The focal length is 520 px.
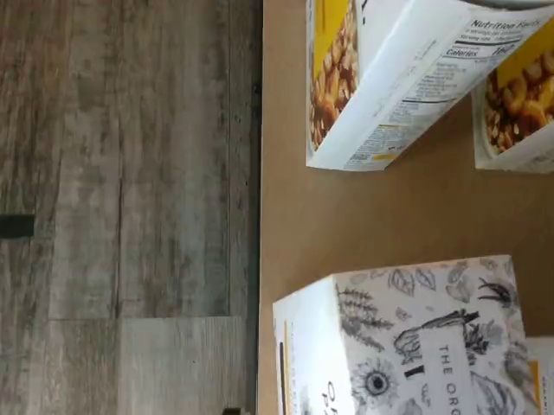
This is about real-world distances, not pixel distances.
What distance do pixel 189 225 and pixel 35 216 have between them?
11.8 centimetres

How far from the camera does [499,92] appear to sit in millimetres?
355

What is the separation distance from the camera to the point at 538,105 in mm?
313

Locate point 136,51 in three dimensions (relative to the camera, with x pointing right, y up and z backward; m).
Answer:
(-0.128, 0.143, -0.453)

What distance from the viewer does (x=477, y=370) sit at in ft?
0.544

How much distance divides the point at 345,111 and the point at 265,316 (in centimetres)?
14.8

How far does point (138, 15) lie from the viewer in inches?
18.13

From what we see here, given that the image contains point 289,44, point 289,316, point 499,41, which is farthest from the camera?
point 289,44

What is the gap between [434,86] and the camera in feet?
0.789

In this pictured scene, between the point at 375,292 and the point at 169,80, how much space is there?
0.340m

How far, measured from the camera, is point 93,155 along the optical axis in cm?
42.7

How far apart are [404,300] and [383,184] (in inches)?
8.42

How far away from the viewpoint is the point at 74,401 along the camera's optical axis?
15.12 inches

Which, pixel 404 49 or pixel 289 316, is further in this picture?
pixel 289 316

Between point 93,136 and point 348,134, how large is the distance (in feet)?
0.763

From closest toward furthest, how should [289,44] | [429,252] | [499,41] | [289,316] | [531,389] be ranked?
[531,389]
[499,41]
[289,316]
[429,252]
[289,44]

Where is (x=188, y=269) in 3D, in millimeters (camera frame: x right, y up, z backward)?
(-77, -42, -418)

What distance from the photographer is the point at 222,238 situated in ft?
1.402

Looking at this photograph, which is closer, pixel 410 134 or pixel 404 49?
pixel 404 49

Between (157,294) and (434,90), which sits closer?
(434,90)

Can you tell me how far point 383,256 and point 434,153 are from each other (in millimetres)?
88

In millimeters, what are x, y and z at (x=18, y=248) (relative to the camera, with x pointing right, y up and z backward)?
(-203, -24, -402)

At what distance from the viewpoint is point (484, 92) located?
0.376m
